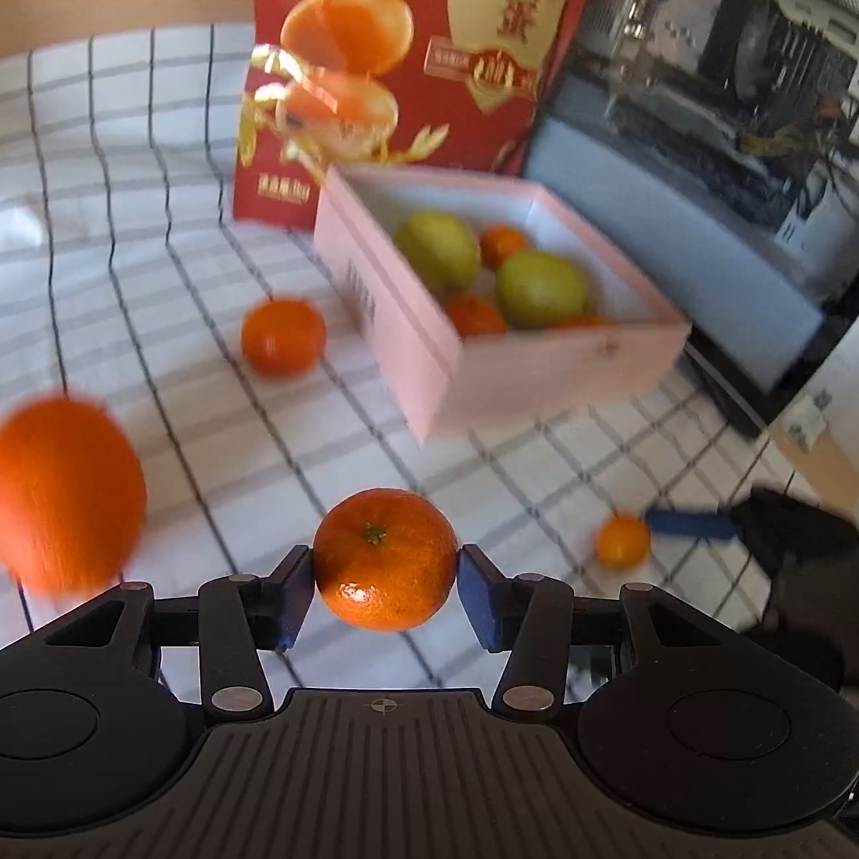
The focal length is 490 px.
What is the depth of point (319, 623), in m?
0.189
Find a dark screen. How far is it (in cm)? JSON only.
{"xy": [711, 166], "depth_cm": 31.0}
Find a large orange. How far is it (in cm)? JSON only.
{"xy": [61, 493], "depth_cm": 13.5}
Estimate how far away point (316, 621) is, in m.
0.189
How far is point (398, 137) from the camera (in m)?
0.316
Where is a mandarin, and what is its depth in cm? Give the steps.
Position in the image: (384, 559)
Edges: (385, 488), (385, 632)
Apparent size = 632 - 488 = 144 px
Real size ~ 4.0 cm
Depth = focal length * real size / apparent size = 490 * 4.0 / 144 = 13.6 cm
